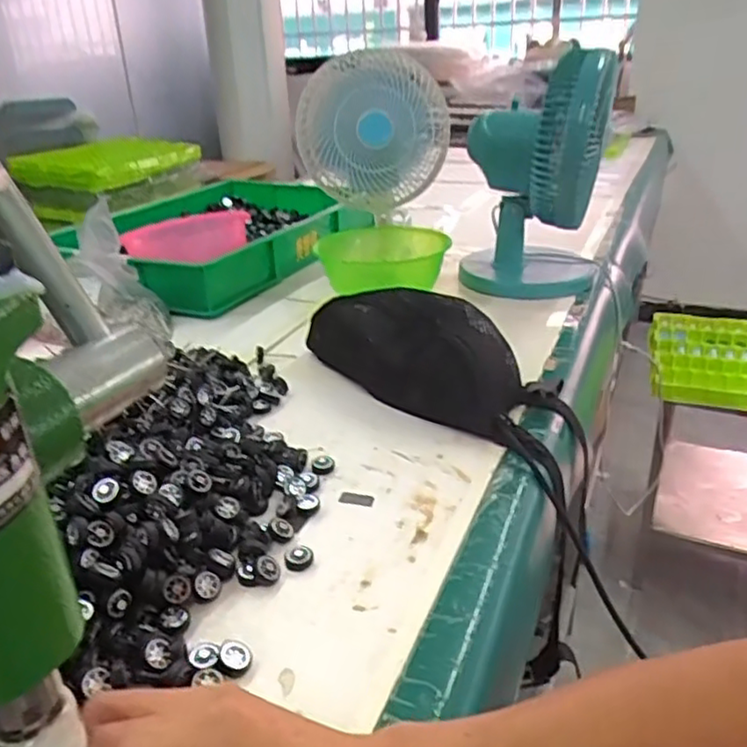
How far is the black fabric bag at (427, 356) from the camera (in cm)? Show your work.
Edge pixels: (311, 319), (522, 388)
True span ≈ 23.3 cm
Apparent span = √((522 − 311)² + (388 − 319)²) = 222 px
Focal length ≈ 670 px
Depth = focal length × true span / apparent span = 670 × 23.3 / 222 = 70.3 cm
